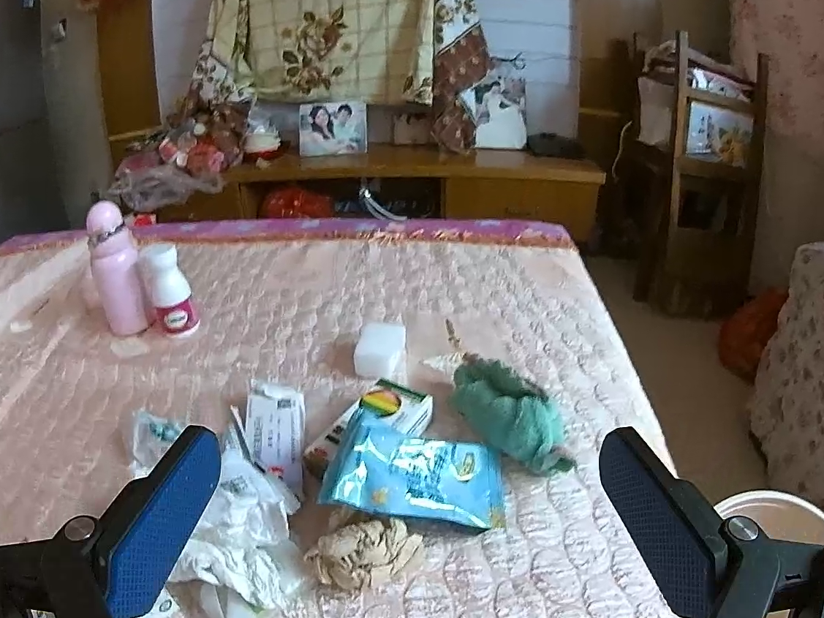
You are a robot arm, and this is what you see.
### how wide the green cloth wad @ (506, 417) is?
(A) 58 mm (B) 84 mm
(A)

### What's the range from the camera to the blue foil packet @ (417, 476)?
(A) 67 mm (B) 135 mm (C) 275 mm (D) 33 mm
(C)

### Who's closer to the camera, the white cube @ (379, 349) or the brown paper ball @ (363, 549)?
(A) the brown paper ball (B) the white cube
(A)

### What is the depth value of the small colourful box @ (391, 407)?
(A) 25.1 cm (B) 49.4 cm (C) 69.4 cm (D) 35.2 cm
(D)

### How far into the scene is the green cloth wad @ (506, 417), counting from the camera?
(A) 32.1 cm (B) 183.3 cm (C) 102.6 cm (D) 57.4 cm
(A)

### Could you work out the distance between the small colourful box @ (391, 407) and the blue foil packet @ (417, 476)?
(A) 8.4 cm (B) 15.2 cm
(A)

